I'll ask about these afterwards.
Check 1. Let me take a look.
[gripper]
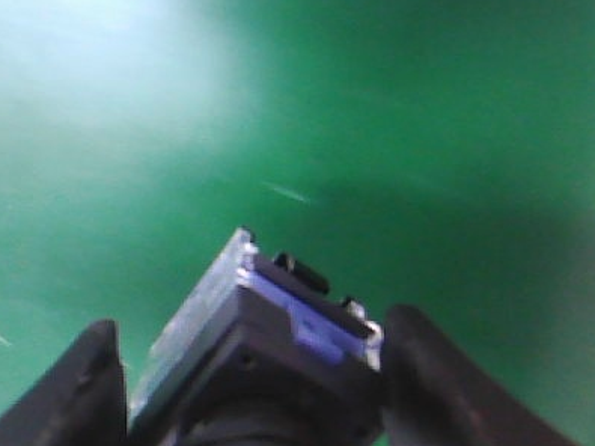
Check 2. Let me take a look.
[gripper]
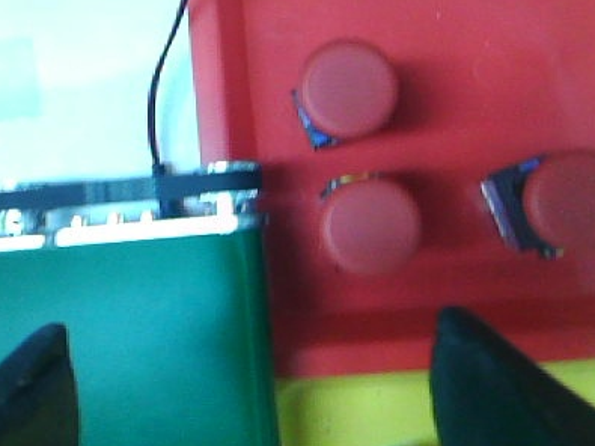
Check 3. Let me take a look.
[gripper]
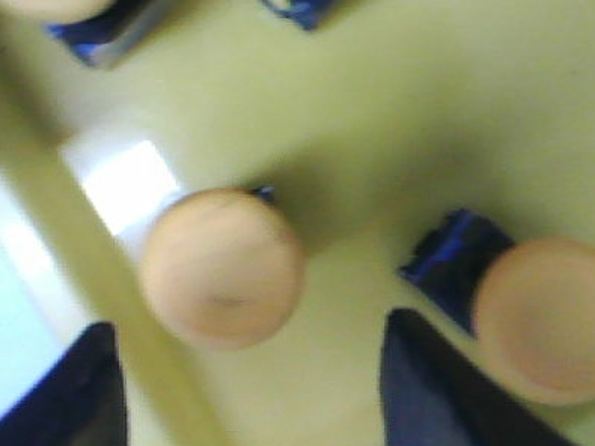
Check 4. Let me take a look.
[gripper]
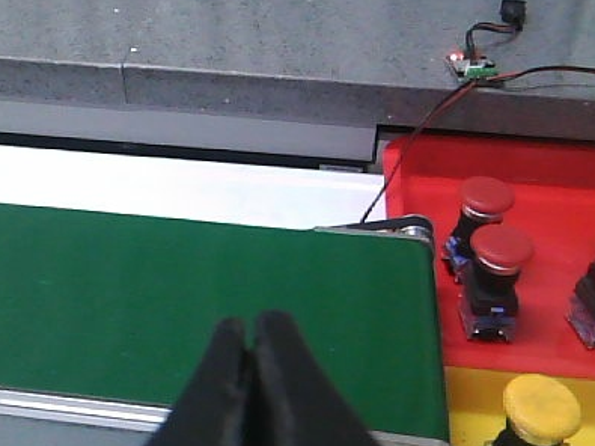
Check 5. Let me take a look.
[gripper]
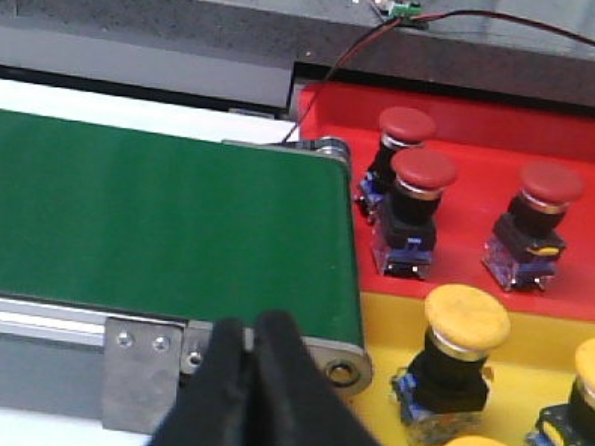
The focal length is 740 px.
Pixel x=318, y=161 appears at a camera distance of 17.0 in.
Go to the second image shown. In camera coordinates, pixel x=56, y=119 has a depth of 13.8 in.
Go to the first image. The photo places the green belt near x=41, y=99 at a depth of 6.6 in.
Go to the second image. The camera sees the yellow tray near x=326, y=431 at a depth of 13.9 in.
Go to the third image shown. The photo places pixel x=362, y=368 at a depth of 10.0 in.
